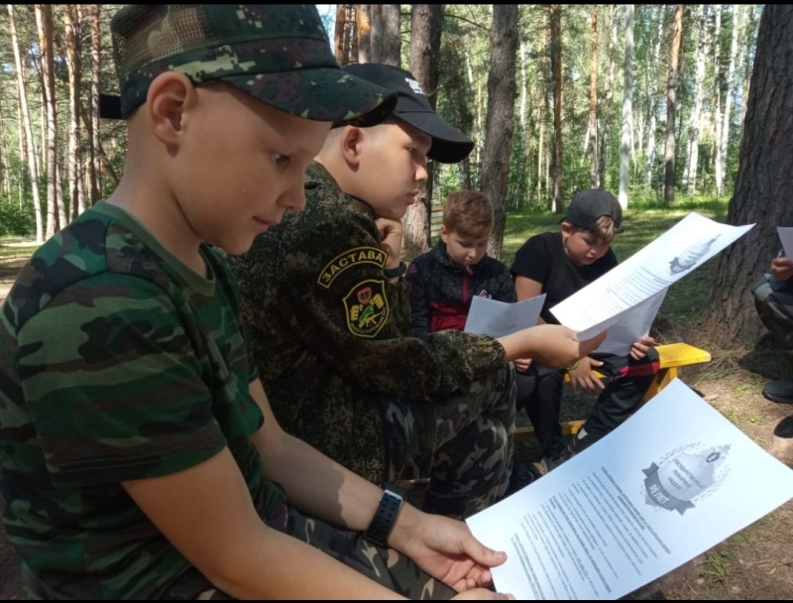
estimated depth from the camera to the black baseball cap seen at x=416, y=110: 1144mm.
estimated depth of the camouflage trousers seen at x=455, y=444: 1154mm.
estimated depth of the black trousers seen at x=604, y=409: 1655mm.
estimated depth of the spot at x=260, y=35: 742mm.
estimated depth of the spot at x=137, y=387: 703mm.
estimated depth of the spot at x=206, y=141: 738mm.
